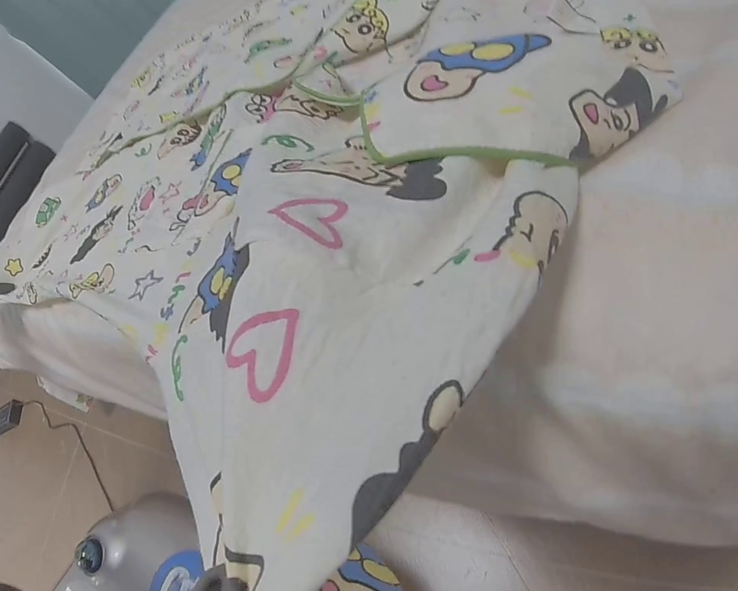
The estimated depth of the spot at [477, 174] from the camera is 124 millimeters.
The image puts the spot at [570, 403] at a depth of 135 millimeters.
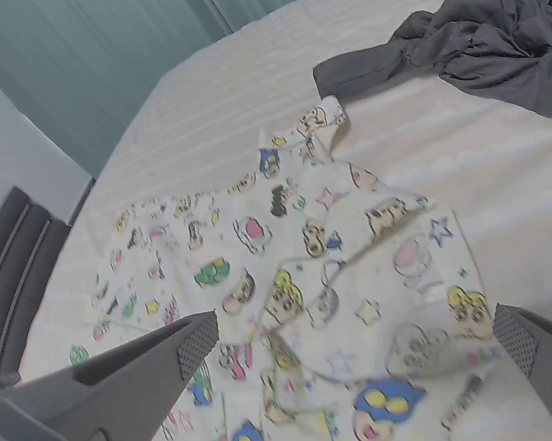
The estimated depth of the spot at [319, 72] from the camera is 427 millimeters.
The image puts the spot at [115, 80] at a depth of 1629 millimeters.
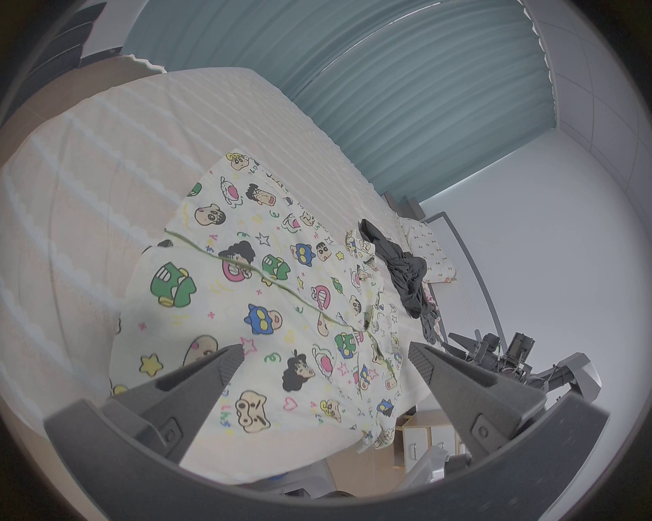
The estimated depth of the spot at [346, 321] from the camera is 345 millimeters.
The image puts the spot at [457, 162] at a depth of 1391 millimeters.
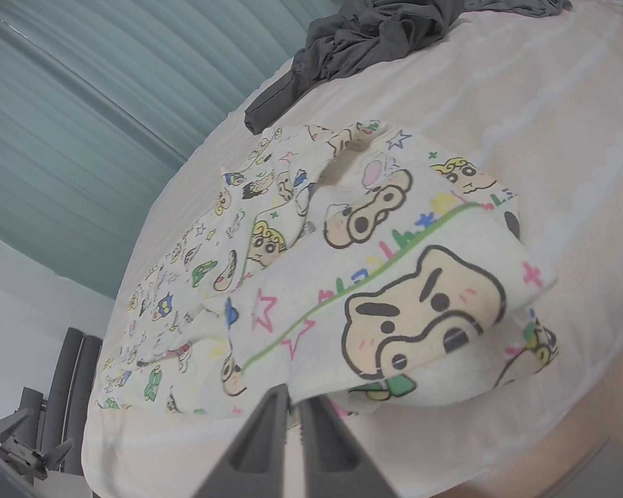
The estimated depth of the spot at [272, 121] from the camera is 455 millimeters.
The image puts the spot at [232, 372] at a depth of 137 millimeters.
